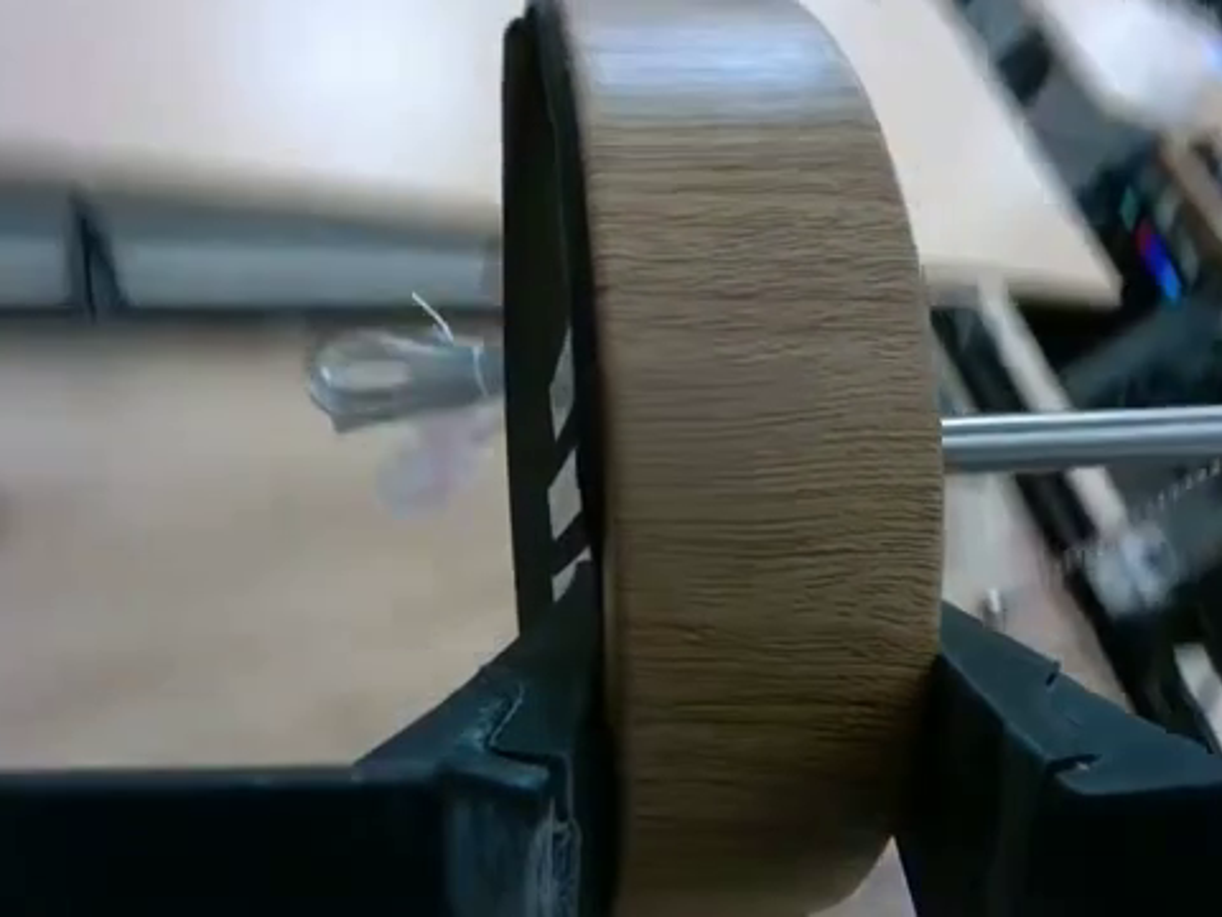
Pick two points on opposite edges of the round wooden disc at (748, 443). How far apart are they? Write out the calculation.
True span ≈ 3.4 cm
Endpoints: (594, 471), (932, 411)
Apparent span = √((932 - 594)² + (471 - 411)²) = 343 px
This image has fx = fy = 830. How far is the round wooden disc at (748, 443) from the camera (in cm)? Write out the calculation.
Depth = focal length × true span / apparent span = 830 × 3.4 / 343 = 8.2 cm
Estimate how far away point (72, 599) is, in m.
0.362
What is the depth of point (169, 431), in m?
0.418
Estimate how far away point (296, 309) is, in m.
0.480
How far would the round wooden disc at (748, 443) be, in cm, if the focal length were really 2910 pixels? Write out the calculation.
Depth = focal length × true span / apparent span = 2910 × 3.4 / 343 = 28.8 cm
